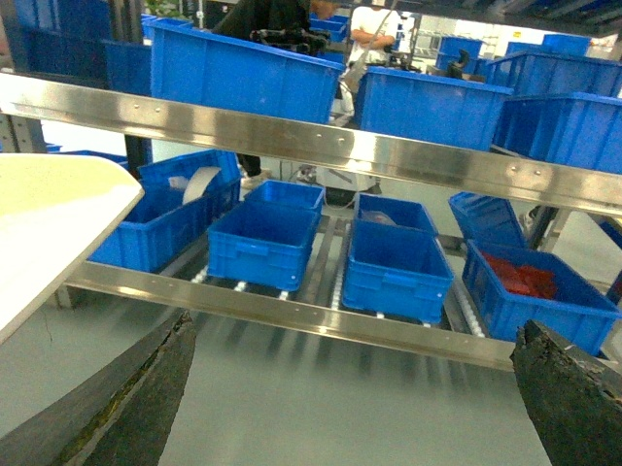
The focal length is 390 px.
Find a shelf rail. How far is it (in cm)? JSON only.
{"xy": [293, 311], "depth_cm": 118.0}
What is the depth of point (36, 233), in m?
0.261
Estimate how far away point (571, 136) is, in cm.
89.6
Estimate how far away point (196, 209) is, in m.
1.515
